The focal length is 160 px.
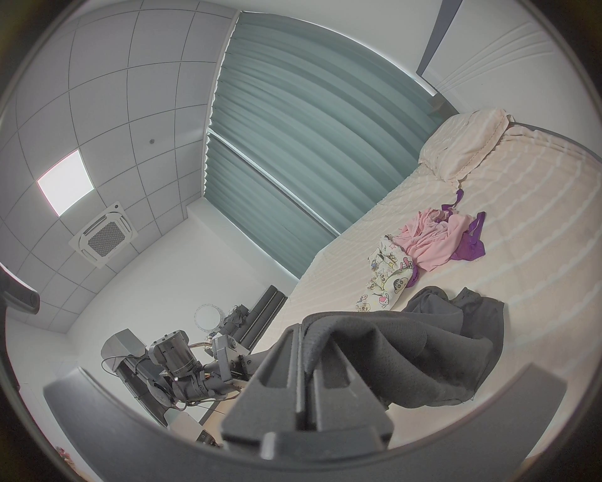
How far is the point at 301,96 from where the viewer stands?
51.21 inches

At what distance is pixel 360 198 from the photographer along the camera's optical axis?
1.73m

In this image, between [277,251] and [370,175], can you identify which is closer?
[370,175]

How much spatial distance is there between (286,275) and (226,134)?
2.71 meters

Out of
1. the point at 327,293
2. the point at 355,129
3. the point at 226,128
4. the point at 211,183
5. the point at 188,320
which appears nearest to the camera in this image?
the point at 327,293

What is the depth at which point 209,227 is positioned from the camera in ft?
9.91

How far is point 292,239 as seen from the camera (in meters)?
2.70

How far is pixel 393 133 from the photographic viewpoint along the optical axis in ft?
3.84

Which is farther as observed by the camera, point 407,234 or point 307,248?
point 307,248

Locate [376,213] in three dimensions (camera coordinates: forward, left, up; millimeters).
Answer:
(1182, -586, 213)

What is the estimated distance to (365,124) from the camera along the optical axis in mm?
1238

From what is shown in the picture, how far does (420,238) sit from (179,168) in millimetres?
3158

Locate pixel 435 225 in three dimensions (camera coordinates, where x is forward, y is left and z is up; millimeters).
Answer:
(413, -416, 50)

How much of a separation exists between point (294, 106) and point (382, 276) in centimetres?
180.4

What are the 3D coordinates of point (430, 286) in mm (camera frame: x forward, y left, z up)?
(338, -331, -114)

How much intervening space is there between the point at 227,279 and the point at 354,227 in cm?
264.1

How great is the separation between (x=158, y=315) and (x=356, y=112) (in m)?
4.06

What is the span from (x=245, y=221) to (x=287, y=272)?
1.33m

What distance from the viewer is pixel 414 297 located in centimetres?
35.1

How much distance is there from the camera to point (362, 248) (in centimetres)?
96.6

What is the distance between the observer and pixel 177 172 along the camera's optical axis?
2175 millimetres

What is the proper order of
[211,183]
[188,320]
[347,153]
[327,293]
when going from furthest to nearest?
[211,183]
[188,320]
[347,153]
[327,293]

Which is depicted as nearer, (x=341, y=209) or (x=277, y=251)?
(x=341, y=209)
